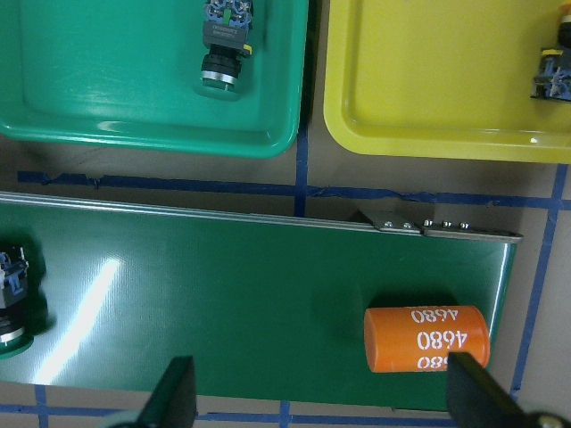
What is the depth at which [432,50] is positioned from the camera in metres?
0.346

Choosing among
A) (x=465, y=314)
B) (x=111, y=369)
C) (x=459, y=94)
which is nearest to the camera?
(x=465, y=314)

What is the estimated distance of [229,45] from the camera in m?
0.313

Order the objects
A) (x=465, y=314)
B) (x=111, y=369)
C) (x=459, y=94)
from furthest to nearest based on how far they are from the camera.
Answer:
(x=459, y=94)
(x=111, y=369)
(x=465, y=314)

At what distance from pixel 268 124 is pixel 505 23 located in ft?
0.698

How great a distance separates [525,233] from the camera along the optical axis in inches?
15.31

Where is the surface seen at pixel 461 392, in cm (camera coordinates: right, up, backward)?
(5.6, -5.7, -13.3)

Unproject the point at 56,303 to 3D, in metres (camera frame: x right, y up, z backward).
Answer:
(-0.178, -0.069, -0.319)

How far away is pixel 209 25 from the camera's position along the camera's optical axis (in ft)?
1.016

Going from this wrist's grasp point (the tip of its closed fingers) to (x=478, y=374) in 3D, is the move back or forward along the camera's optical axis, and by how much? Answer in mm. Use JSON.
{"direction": "back", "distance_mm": 34}

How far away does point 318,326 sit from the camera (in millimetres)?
329

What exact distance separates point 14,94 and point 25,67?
0.024m

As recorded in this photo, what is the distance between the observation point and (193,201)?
1.221ft

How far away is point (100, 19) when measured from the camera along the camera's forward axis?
33.3 centimetres

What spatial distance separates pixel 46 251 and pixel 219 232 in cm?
13.0

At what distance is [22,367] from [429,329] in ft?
1.030

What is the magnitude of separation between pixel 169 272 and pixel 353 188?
0.569 feet

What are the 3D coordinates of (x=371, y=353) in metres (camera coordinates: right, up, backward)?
(0.059, -0.098, -0.290)

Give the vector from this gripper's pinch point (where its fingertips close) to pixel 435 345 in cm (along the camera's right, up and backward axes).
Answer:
(8.8, -3.1, -11.9)

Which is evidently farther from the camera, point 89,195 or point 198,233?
point 89,195

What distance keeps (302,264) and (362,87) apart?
0.158 metres

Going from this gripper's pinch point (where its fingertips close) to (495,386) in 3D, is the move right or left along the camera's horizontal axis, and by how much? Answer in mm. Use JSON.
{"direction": "right", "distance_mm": 48}

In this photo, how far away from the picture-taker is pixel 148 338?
0.327m

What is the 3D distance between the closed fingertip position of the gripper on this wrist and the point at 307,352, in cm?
18.1

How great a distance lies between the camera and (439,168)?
1.220ft

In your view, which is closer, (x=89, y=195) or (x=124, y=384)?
(x=124, y=384)
